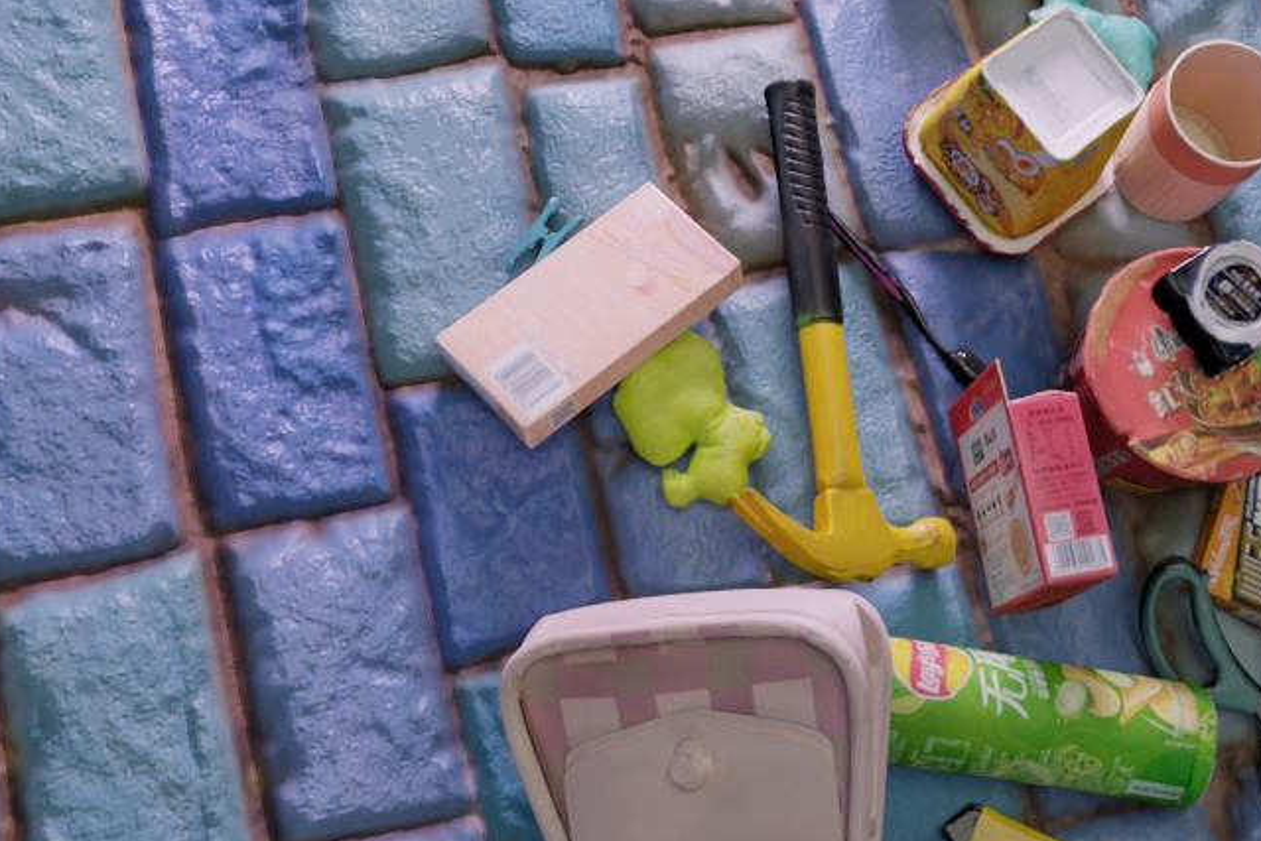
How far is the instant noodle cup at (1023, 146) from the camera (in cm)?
108.7
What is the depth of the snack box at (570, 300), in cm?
102.4
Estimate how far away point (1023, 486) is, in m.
0.997
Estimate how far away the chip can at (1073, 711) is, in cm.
99.7
